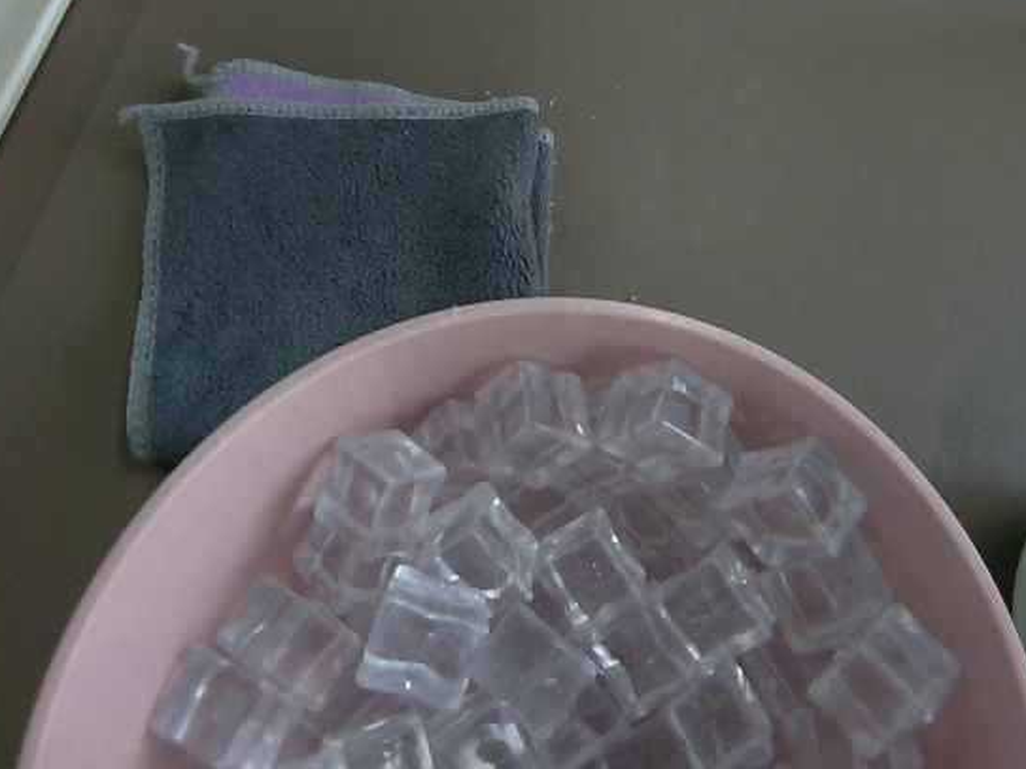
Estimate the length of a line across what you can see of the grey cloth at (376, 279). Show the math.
True size ≈ 12.4 cm
Edge pixels: (142, 282), (545, 277)
Size in the image = sqrt((545 - 142)^2 + (282 - 277)^2) = 403 px
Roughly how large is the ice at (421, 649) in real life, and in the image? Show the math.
True size ≈ 2.8 cm
Edge pixels: (405, 696), (445, 584)
Size in the image = sqrt((445 - 405)^2 + (696 - 584)^2) = 119 px
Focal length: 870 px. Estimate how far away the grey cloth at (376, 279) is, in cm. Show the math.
Depth = focal length * true size / size in the image = 870 * 12.4 / 403 = 26.8 cm
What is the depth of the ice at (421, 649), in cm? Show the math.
Depth = focal length * true size / size in the image = 870 * 2.8 / 119 = 20.5 cm
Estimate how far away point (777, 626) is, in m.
0.210
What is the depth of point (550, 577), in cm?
21.3
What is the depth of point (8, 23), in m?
0.290
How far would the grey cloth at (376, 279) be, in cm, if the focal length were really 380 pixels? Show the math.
Depth = focal length * true size / size in the image = 380 * 12.4 / 403 = 11.7 cm
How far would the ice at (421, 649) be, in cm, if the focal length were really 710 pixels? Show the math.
Depth = focal length * true size / size in the image = 710 * 2.8 / 119 = 16.7 cm
